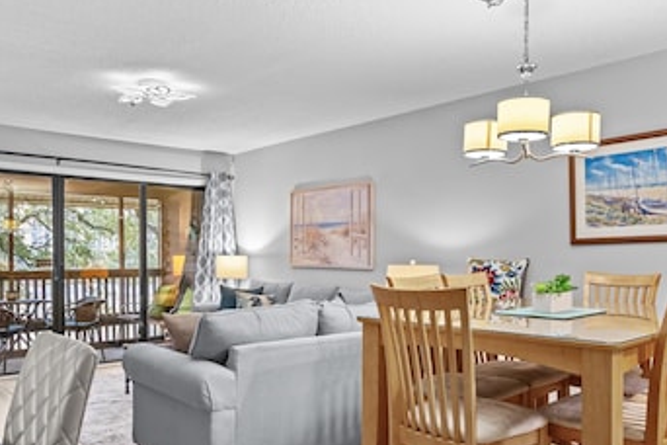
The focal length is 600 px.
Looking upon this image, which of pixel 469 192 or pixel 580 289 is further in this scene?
pixel 469 192

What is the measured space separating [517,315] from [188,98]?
3279 millimetres

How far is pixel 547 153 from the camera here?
172 inches

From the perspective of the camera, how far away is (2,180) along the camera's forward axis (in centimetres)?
598

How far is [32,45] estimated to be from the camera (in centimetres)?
368

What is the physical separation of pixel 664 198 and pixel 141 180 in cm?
525

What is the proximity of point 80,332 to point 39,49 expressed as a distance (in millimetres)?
3708

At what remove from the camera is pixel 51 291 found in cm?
619

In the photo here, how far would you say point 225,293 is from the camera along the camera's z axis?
6211 mm

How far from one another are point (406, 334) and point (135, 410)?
6.47 feet

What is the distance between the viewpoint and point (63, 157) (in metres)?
6.23

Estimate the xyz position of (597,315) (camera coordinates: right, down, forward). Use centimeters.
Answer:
(123, 44, 282)

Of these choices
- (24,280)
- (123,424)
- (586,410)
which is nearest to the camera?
(586,410)

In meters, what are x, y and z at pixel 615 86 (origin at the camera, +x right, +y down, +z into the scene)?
(1.85, -0.89, 4.05)

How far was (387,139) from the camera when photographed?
5652mm

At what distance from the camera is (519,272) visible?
438 cm

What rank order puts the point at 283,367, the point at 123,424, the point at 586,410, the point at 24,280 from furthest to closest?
the point at 24,280
the point at 123,424
the point at 283,367
the point at 586,410

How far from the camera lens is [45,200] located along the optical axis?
20.4ft

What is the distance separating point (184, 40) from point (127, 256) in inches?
149

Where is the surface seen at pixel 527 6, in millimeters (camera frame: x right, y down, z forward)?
(989, -1095, 3155)

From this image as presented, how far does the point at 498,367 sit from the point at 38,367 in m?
2.05

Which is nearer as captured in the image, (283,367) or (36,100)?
(283,367)

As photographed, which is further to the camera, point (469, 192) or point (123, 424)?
point (469, 192)
